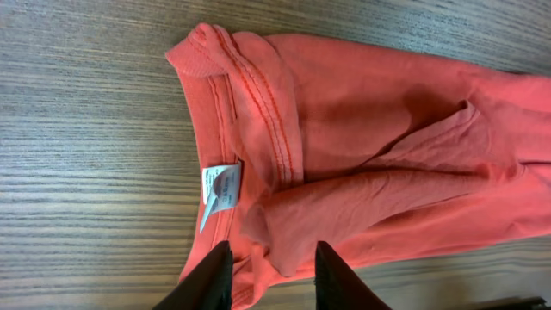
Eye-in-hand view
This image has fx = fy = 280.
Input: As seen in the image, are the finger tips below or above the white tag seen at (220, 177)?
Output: The finger tips appear below the white tag seen at (220, 177) in the image.
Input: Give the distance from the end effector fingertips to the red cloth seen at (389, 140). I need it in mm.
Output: 133 millimeters away.
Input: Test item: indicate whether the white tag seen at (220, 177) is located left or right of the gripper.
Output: From what I can see, left.
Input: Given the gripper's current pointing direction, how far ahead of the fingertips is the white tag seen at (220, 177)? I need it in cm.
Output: About 7.8 centimeters, forward only.
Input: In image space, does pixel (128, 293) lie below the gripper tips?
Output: Yes.
